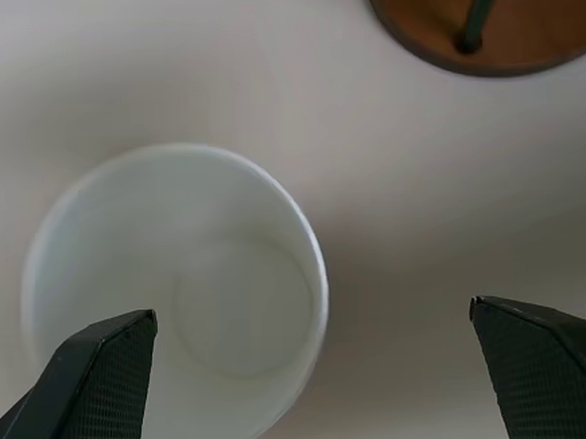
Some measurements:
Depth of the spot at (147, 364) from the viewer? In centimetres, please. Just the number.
9.6
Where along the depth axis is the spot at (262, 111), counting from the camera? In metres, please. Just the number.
0.204
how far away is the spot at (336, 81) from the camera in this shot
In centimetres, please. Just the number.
20.4
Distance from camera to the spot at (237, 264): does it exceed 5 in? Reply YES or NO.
YES.
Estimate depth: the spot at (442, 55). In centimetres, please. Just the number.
20.1
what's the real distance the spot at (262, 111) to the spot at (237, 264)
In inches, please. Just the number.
2.3
